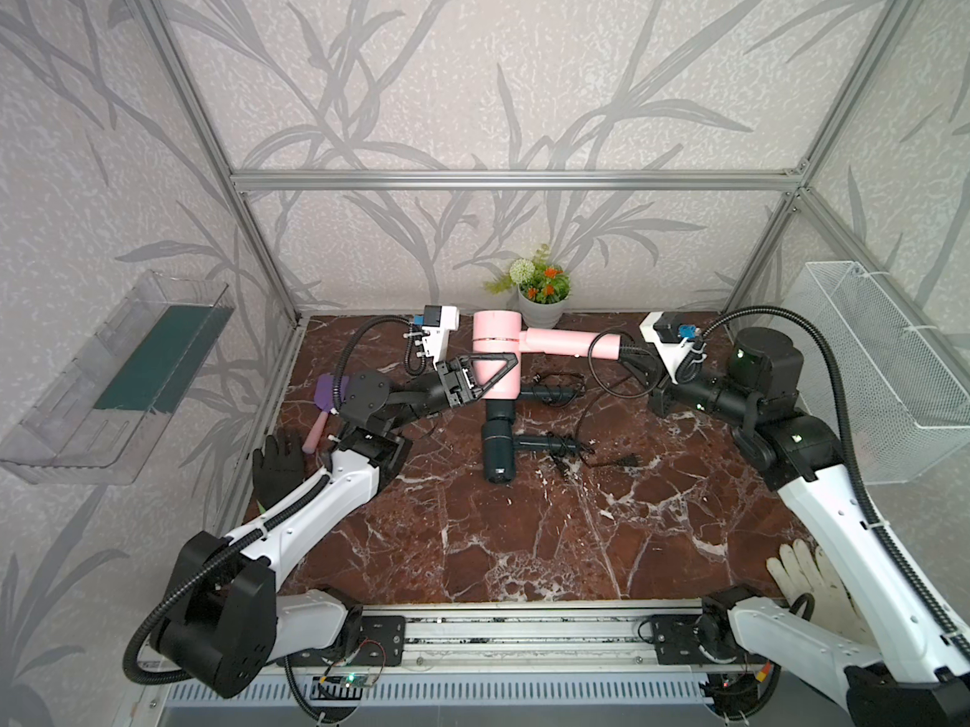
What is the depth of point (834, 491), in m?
0.456
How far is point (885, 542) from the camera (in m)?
0.426
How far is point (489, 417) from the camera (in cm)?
98.3
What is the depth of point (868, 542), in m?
0.429
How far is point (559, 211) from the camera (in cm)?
104.9
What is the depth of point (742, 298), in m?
1.197
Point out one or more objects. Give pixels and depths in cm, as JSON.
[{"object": "black cord of centre dryer", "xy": [537, 375], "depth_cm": 108.1}, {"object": "horizontal aluminium frame bar", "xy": [765, 178], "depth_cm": 98.3}]
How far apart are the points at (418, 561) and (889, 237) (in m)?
1.000
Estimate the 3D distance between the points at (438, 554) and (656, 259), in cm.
85.3
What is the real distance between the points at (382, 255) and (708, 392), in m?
0.832
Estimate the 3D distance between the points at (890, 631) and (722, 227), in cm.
89.1
